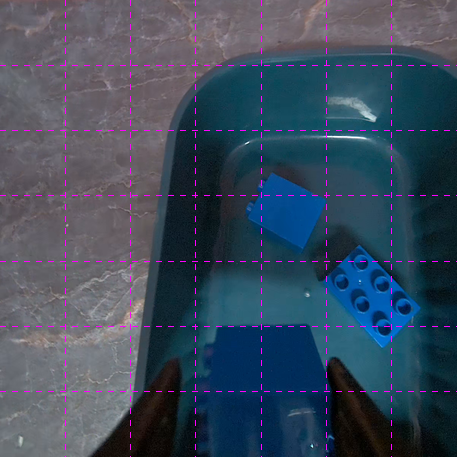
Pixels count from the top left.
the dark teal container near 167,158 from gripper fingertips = 4.1 inches
